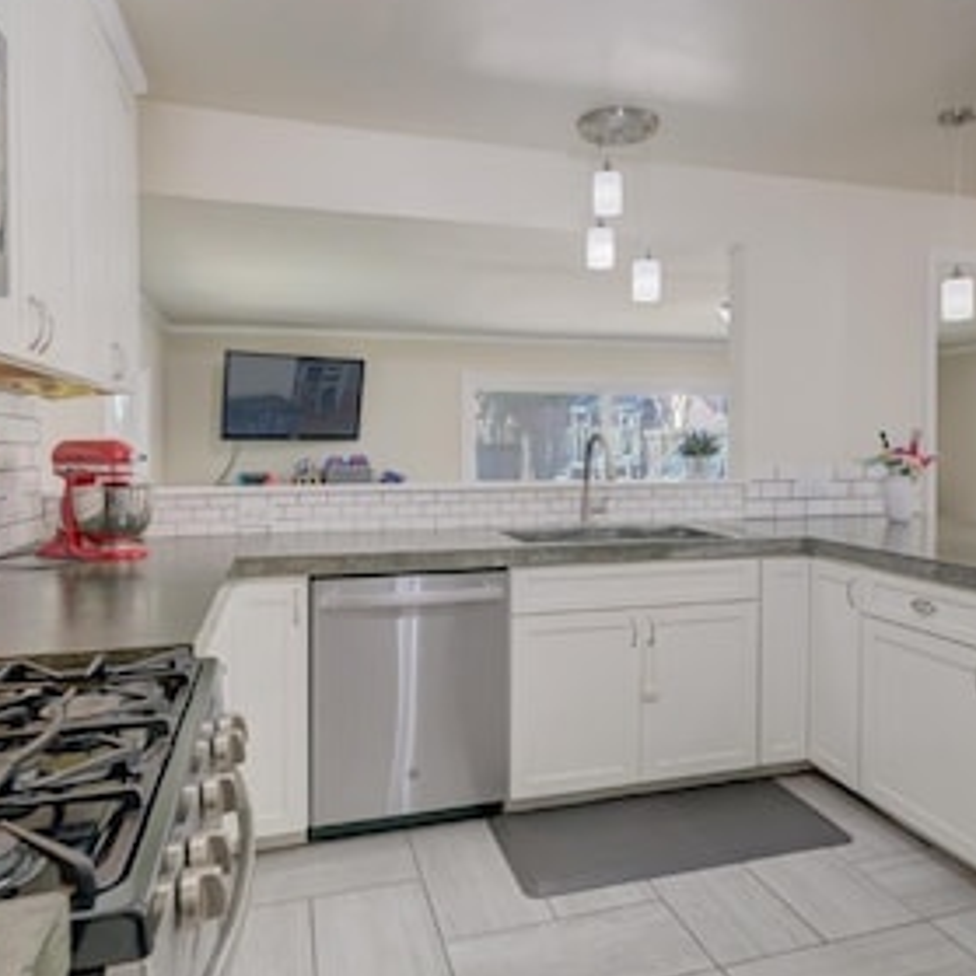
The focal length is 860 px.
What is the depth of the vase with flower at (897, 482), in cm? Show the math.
Edges: (912, 428), (911, 521)
Actual size ~ 36.5 cm
Size in the image = sqrt((912 - 911)**2 + (521 - 428)**2) = 93 px
Distance = focal length * actual size / size in the image = 860 * 36.5 / 93 = 337.5 cm
